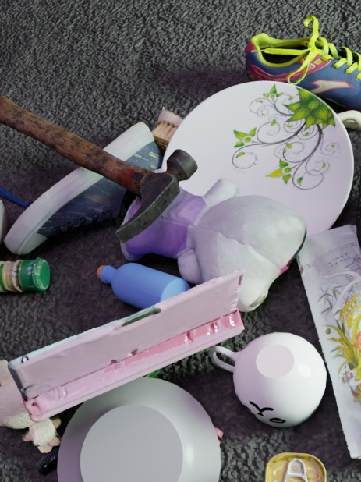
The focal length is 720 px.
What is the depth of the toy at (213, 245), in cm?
80.8
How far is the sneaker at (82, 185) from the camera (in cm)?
90.5
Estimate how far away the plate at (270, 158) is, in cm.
86.4
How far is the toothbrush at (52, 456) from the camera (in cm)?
77.5
